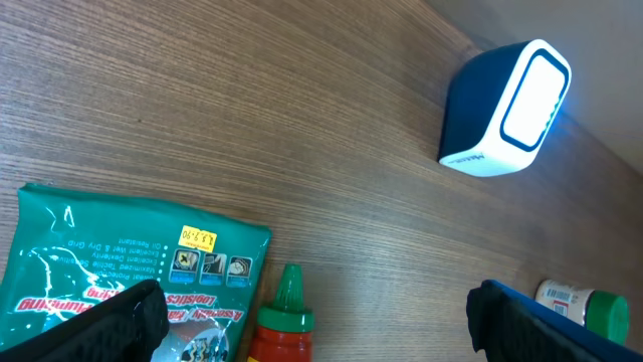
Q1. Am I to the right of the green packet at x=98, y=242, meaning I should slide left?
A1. yes

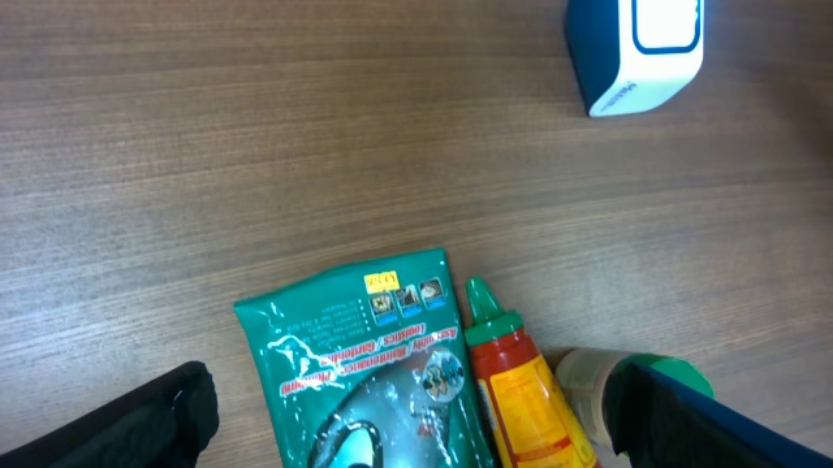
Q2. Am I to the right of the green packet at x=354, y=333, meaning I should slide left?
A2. yes

